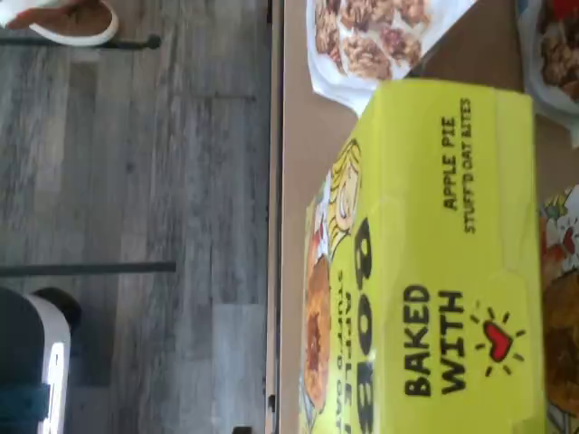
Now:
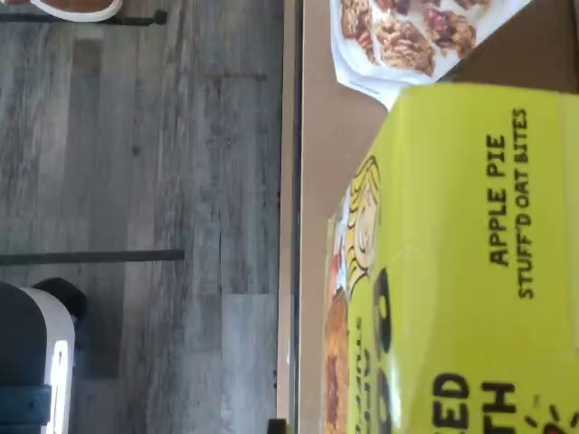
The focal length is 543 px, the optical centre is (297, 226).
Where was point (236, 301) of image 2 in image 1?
[226, 311]
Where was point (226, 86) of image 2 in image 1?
[217, 106]
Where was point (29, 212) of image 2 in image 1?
[25, 226]
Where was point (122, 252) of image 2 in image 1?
[115, 265]
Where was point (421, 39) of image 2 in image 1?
[379, 52]
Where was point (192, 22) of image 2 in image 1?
[184, 46]
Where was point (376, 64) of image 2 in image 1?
[345, 75]
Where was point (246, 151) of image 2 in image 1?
[236, 167]
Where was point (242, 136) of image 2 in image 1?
[232, 154]
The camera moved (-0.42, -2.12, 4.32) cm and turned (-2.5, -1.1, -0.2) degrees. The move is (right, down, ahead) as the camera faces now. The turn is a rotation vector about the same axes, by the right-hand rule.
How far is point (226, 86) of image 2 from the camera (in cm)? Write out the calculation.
Match in image 1: (217, 106)
Lens distortion: small
With the camera's turn undone = (217, 106) rotated by (2.5, 1.1, 0.2) degrees = (227, 81)
Parallax in y = 81 − 86 = -5 px, too small to triangulate
Estimated depth ≈ 105.0 cm
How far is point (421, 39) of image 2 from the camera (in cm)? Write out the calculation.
Match in image 1: (379, 52)
Lens distortion: small
With the camera's turn undone = (379, 52) rotated by (2.5, 1.1, 0.2) degrees = (392, 25)
Parallax in x = 392 − 421 = -29 px
Pixels from centre = 392 − 297 = 95 px
Depth = (focal length × move right − pixels from centre × move ahead) / parallax = (543 × (-0.42) − 95 × 4.32) / (-29) = (-228.06 − 410.4) / (-29) = -638.46 / (-29) = 22.0 cm
